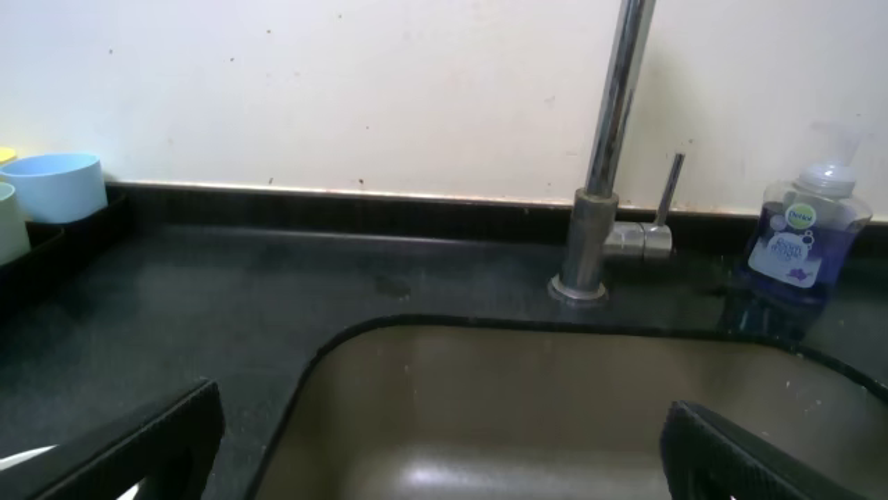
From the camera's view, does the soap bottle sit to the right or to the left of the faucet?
right
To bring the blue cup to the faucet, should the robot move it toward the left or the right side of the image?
right
